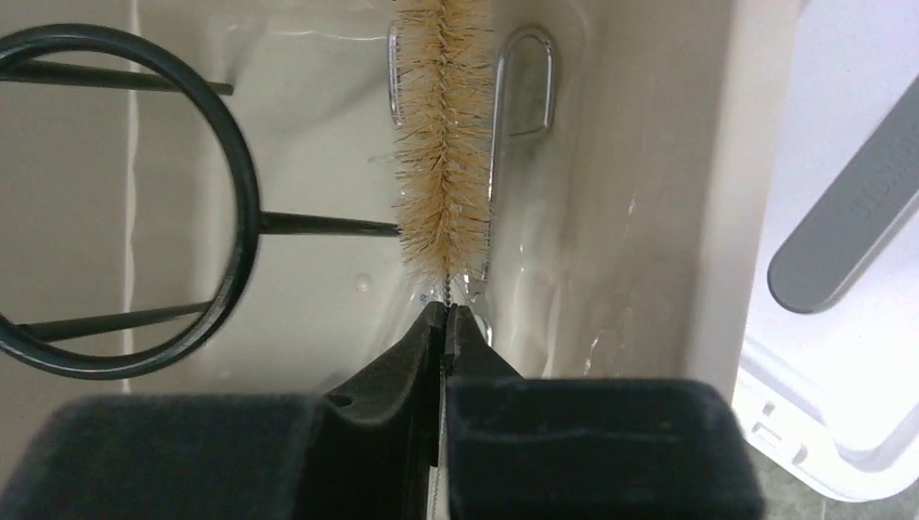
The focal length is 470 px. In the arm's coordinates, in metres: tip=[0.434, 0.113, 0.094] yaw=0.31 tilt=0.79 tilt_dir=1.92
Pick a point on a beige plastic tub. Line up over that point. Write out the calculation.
Beige plastic tub: pixel (633, 195)
Where the gripper would land: (465, 282)
Gap right in the picture ≈ 0.052 m
Gap up in the picture ≈ 0.038 m
Picture right, in the arm's axes = (cos(yaw), sin(yaw)) = (cos(0.31), sin(0.31)) = (0.952, 0.305)
Picture up, in the arm's axes = (-sin(yaw), cos(yaw)) = (-0.305, 0.952)
Move = gap right × picture right + gap up × picture up = 0.052 × (0.952, 0.305) + 0.038 × (-0.305, 0.952) = (0.038, 0.052) m
New position = tip + move = (0.434, 0.113) + (0.038, 0.052) = (0.472, 0.165) m
Length of the move = √(0.038² + 0.052²) = 0.064 m
Lined up before moving (within 0.02 m)? 0.064 ≥ 0.02, so no
